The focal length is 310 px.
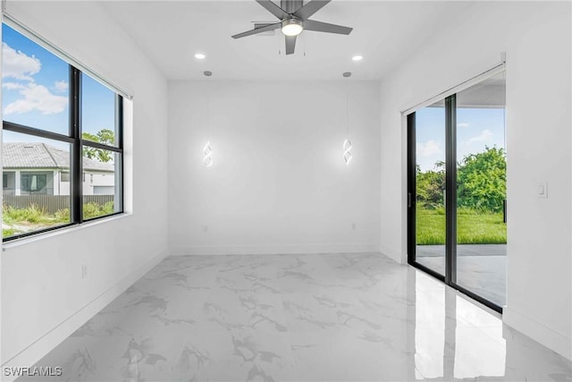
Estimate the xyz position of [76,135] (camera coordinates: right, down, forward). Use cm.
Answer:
(-186, -49, 273)

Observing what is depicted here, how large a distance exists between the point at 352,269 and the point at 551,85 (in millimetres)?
2964

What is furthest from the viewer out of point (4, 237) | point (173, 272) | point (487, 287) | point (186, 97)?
point (186, 97)

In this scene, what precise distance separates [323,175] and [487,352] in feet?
11.5

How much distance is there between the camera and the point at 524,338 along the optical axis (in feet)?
7.73

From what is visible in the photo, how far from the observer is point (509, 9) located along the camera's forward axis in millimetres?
2570

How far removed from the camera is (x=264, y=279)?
12.7ft

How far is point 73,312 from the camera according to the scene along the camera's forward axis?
2514 mm

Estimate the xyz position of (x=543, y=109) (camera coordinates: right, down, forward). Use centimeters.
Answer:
(190, -60, 227)

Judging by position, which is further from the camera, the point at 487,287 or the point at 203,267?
the point at 203,267

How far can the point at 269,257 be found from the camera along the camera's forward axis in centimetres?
501

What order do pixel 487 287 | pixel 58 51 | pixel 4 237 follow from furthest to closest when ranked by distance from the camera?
pixel 487 287, pixel 58 51, pixel 4 237

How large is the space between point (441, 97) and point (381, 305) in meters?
2.45

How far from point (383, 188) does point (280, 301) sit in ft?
9.63

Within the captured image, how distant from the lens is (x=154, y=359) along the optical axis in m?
2.10

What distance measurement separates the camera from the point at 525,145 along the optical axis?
243 centimetres

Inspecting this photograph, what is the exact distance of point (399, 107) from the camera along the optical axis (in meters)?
4.59

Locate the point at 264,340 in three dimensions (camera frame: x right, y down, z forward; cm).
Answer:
(-16, 115, 236)

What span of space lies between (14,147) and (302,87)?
13.4 ft

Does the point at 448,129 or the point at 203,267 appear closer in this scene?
the point at 448,129

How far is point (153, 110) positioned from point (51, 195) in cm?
231

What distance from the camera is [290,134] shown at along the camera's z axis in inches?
208

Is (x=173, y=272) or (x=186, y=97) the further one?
(x=186, y=97)
